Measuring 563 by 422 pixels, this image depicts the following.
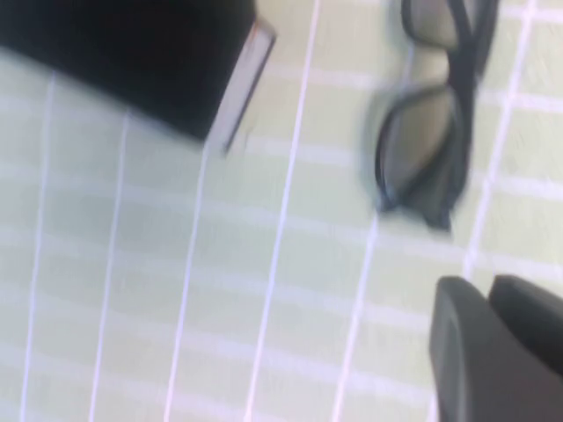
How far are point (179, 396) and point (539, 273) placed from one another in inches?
8.11

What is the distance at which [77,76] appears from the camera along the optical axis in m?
0.259

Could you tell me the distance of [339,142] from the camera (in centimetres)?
27.3

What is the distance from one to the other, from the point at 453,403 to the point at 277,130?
0.200 meters

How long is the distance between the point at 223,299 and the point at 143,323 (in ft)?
0.170

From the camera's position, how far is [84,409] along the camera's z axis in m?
0.328

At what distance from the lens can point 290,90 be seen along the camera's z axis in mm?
275

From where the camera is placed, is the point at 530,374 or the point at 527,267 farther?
the point at 527,267

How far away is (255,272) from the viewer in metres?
0.293

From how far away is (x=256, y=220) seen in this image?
0.289 metres

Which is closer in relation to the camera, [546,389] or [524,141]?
[546,389]

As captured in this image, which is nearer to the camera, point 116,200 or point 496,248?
point 496,248

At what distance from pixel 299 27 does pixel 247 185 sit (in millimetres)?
84

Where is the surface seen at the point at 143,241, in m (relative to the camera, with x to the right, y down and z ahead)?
(-0.078, 0.011, 0.305)

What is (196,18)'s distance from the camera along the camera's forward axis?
0.240 m

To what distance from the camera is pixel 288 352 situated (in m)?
0.295

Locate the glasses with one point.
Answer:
(461, 79)

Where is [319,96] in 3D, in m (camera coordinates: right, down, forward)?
(0.020, -0.064, 0.272)
